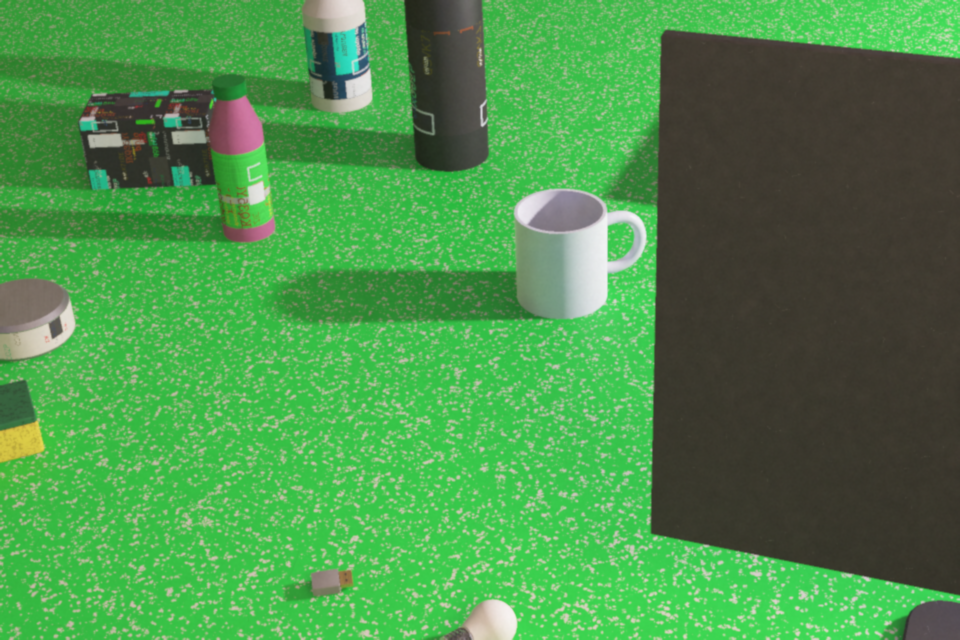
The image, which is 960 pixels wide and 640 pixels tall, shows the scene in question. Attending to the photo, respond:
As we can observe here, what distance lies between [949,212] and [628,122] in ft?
2.931

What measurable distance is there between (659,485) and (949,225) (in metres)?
0.248

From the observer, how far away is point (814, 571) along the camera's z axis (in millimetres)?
1061

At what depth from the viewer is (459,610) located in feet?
3.423

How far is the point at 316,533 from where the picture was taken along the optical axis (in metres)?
1.116

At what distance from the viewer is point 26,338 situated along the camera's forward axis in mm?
1307

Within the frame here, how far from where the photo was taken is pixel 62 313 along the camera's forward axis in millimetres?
1325

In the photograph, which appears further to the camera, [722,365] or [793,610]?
[793,610]

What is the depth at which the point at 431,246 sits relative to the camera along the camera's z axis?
145.3 centimetres

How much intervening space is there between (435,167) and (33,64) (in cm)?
57.9

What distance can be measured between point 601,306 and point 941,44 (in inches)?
26.84

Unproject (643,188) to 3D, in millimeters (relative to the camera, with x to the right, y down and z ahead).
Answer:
(160, -129, 1531)

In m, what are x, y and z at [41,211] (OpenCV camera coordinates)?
(-0.433, -0.107, 1.545)

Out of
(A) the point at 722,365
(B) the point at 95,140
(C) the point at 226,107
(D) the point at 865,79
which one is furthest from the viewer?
(B) the point at 95,140

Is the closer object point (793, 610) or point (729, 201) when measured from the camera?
point (729, 201)

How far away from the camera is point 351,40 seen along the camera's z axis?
5.477 feet

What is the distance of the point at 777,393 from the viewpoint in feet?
2.864
